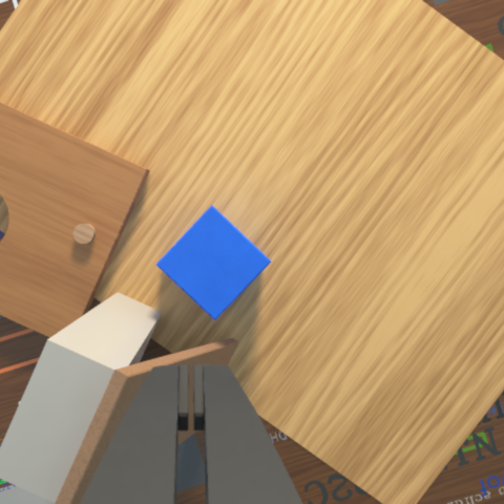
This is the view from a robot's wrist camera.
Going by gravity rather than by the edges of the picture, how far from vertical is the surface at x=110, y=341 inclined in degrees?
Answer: 0
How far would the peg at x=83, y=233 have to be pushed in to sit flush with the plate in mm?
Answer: 6
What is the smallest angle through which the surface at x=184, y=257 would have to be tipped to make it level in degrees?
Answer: 0
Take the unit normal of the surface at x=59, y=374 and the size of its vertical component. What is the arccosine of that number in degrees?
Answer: 0
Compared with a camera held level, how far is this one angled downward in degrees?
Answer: 85
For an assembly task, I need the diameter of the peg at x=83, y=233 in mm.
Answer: 13
